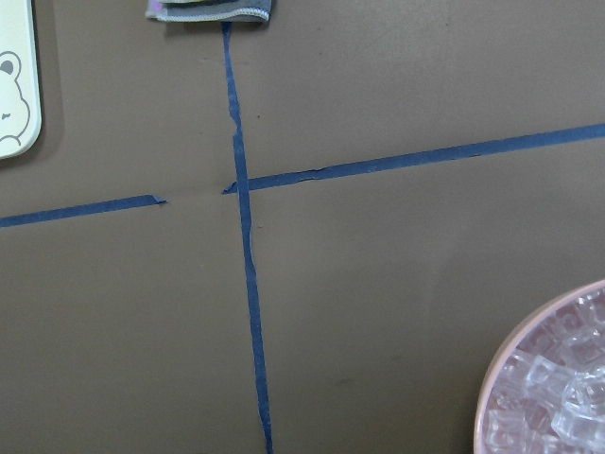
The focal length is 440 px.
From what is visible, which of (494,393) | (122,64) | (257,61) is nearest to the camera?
(494,393)

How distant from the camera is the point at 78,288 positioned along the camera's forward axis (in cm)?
41.1

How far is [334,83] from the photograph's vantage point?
36.6cm

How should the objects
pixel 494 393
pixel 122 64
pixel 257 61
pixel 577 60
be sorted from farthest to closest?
pixel 122 64 → pixel 257 61 → pixel 577 60 → pixel 494 393

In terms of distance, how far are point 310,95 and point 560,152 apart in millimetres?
199

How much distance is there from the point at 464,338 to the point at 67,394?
360 mm

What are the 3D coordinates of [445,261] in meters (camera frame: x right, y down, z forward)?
(0.111, 0.028, 0.341)

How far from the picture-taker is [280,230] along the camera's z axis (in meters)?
0.371

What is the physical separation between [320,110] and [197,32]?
0.139 meters

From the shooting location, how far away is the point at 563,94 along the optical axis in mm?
327

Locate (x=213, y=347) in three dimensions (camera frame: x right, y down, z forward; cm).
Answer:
(-7.9, 10.6, 38.0)

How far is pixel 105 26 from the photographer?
417mm

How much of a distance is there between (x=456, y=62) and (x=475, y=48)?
0.057ft

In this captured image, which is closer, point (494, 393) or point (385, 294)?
point (494, 393)

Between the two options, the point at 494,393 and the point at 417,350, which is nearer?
the point at 494,393

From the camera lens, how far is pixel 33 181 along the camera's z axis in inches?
16.82

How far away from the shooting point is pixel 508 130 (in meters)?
0.334

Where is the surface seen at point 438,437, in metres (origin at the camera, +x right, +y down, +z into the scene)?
(0.103, 0.163, 0.336)

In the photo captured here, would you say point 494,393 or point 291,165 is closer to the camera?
point 494,393

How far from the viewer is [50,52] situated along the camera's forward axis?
16.93 inches

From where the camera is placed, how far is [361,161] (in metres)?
0.358

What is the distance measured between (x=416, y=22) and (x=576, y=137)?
152 mm

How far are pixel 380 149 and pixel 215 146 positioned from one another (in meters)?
0.145
